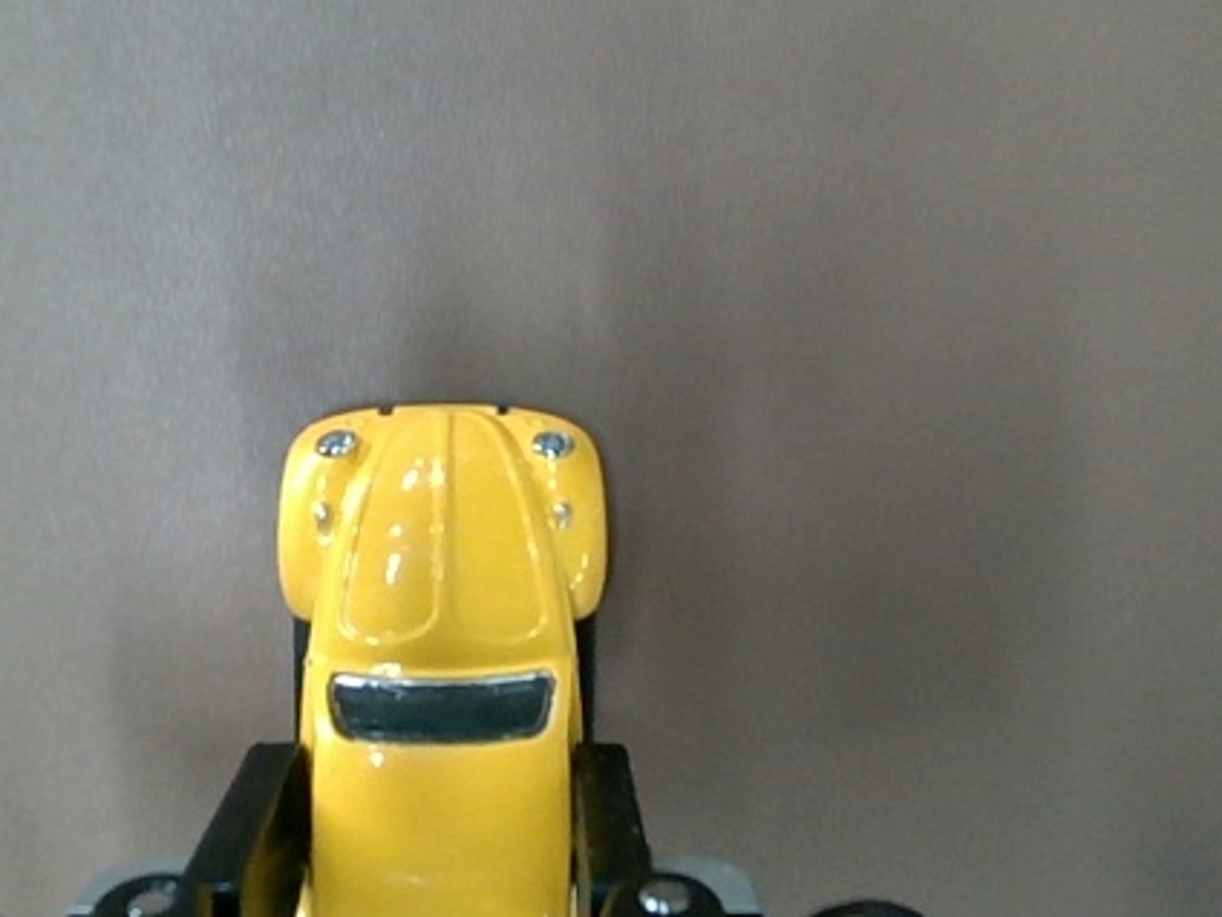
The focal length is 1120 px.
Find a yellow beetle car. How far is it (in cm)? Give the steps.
Position in the image: (442, 529)
Opposite edges: (301, 732), (583, 732)
Apparent size = 583 - 301 = 282 px
Actual size: about 3.7 cm
Distance from the camera = focal length * actual size / apparent size = 1120 * 3.7 / 282 = 14.7 cm
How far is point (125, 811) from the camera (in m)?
0.175
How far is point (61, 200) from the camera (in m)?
0.170
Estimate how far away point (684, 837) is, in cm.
17.8
